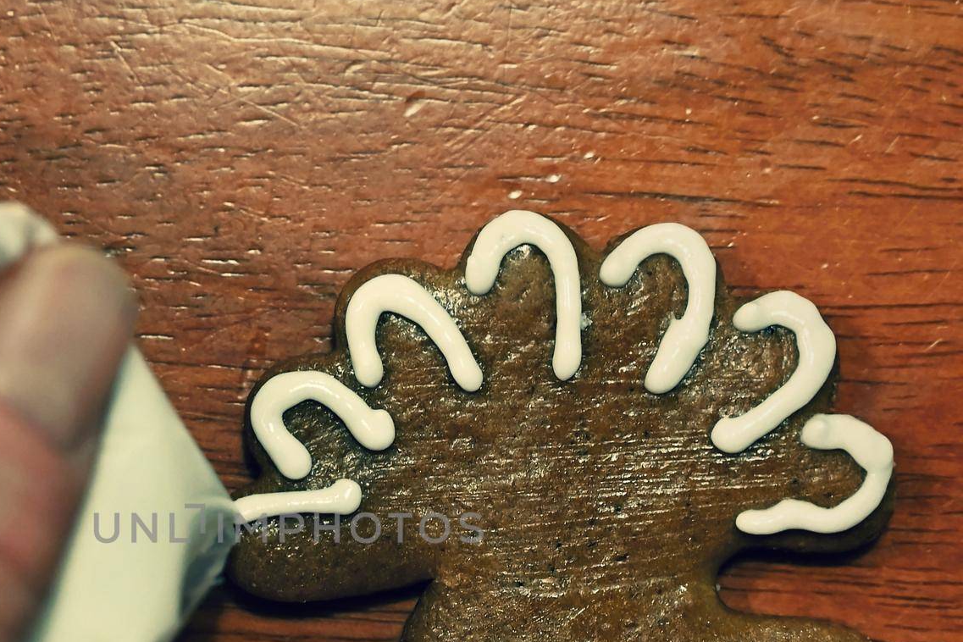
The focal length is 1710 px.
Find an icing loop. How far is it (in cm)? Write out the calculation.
Pixel: (695, 301)
Edges: (660, 223), (684, 376)
Size in the image = √((684 − 660)² + (376 − 223)²) = 155 px
Physical size ≈ 1.7 cm
Depth = focal length × physical size ÷ size in the image = 1710 × 1.7 ÷ 155 = 18.8 cm
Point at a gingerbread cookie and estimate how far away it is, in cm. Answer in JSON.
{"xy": [588, 554], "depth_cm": 18.5}
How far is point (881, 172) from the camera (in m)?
0.191
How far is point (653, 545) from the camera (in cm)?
18.5
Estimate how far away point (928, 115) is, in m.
0.191
